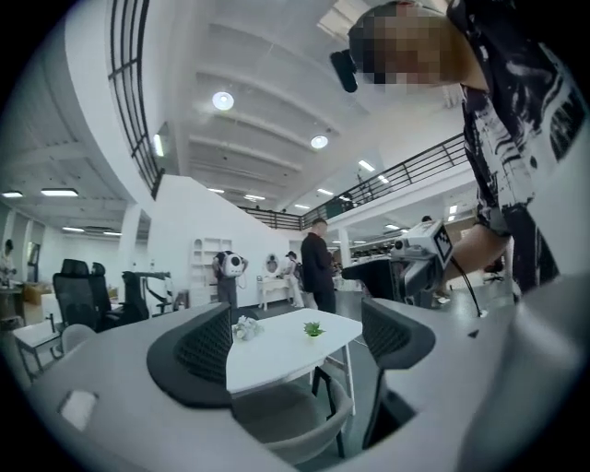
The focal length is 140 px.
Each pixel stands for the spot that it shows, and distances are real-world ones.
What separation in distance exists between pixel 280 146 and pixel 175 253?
580.2 cm

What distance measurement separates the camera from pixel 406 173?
3219 millimetres

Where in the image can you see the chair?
(298, 427)

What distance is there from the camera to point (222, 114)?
3682 mm

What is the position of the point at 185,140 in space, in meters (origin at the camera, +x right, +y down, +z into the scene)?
(-4.254, -3.595, 3.874)

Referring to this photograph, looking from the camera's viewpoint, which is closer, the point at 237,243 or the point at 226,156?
the point at 237,243

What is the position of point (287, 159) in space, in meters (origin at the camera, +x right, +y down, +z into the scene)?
(-0.494, -3.769, 6.545)

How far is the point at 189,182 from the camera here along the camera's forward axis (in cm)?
322.3

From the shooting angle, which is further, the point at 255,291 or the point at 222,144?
the point at 222,144

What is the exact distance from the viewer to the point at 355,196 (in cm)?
525.1

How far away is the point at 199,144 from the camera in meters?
4.551

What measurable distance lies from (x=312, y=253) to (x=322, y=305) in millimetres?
658

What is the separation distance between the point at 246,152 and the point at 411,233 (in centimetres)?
682.2

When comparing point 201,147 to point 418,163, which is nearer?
point 418,163

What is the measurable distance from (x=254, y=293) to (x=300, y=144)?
242.88 inches

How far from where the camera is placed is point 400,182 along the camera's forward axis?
351.5 cm

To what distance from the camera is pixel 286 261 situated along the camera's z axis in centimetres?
462.8

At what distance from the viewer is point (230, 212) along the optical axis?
3777 millimetres
